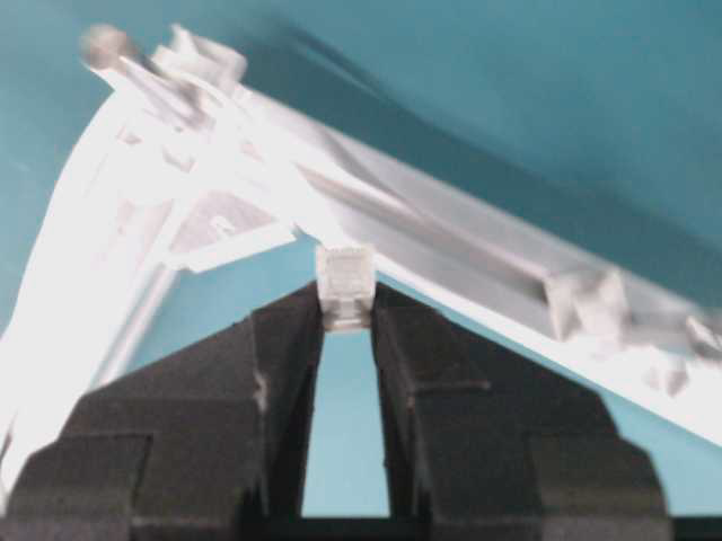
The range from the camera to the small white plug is six inches.
